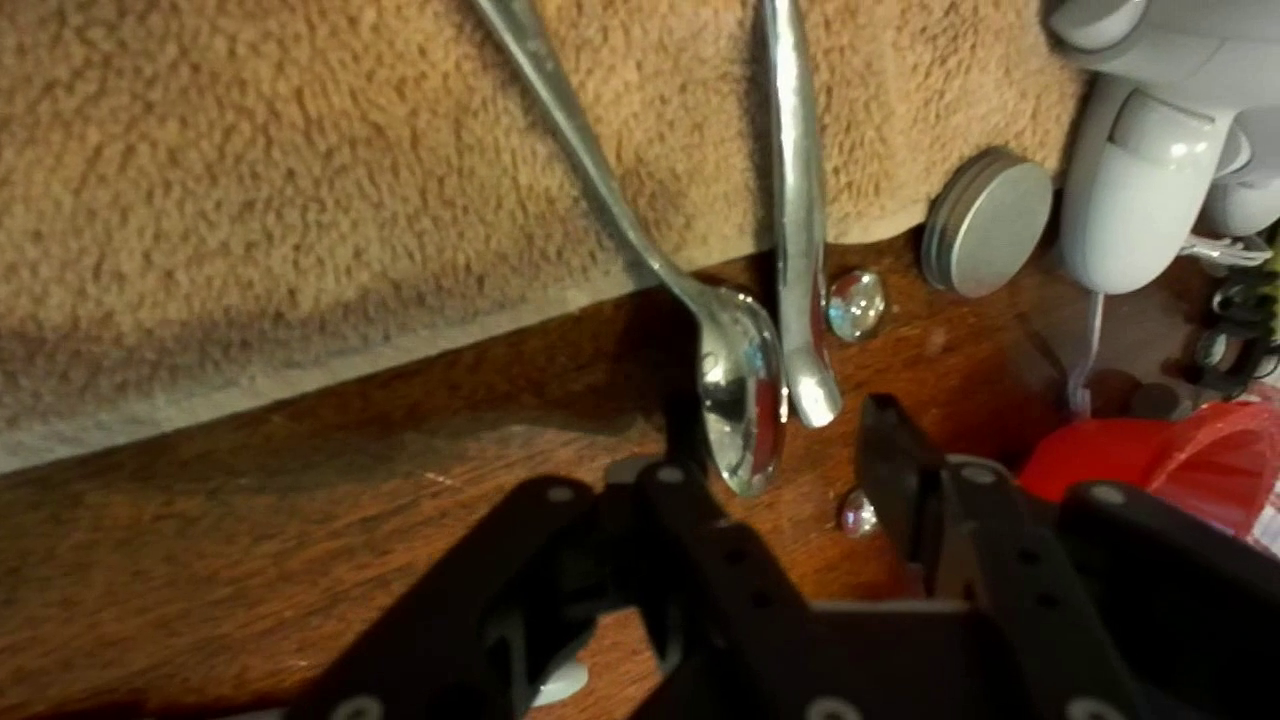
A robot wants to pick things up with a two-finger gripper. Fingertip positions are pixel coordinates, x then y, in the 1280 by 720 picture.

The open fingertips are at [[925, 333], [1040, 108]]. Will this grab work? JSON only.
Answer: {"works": true}

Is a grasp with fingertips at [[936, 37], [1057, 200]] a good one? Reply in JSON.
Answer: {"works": false, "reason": "slips"}

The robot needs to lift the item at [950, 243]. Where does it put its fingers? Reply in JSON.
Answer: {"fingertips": [[943, 326], [1031, 116]]}

